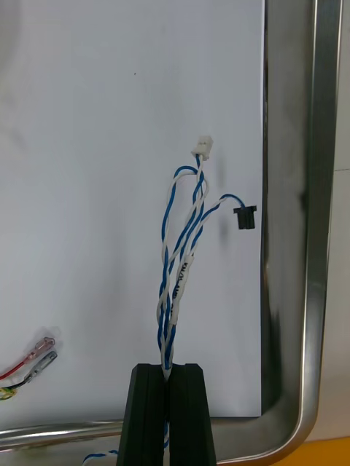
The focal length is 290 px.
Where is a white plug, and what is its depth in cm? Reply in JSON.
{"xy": [204, 146], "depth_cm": 14.4}
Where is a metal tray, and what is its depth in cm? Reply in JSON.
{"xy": [302, 49], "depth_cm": 11.5}
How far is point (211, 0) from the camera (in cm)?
12.7
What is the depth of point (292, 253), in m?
0.14
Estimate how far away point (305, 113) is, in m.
0.12
